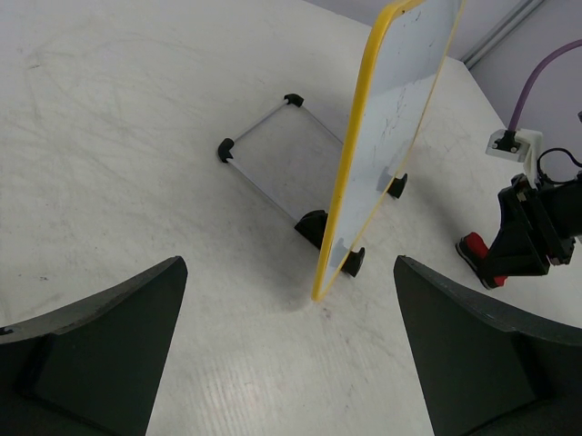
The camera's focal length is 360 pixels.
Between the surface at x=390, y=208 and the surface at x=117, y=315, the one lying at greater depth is the surface at x=390, y=208.
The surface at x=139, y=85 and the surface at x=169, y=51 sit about 68 millimeters from each other.
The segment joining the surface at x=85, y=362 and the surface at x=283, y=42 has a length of 493 millimeters.
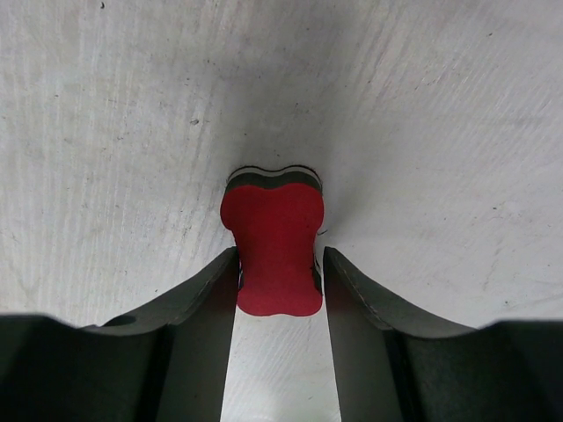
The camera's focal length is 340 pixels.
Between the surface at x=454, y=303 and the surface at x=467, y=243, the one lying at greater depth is the surface at x=454, y=303.
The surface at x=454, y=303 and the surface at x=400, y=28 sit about 138 millimeters from each other.
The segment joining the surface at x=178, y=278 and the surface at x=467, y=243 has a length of 139 millimeters.
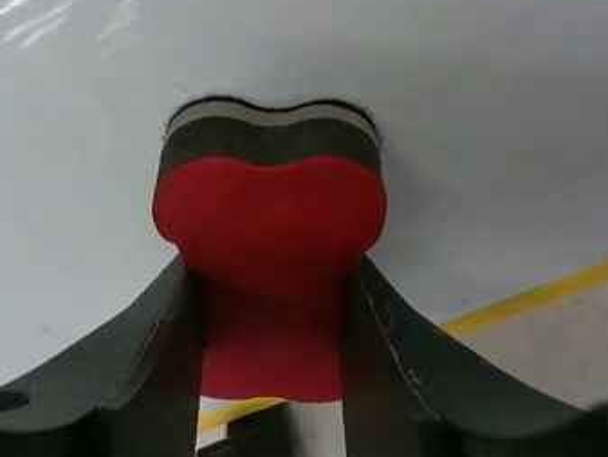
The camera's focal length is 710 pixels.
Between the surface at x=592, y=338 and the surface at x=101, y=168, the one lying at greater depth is the surface at x=592, y=338.
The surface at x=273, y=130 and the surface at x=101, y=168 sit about 38 millimeters from each other.
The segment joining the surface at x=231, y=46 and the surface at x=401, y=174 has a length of 44 millimeters.
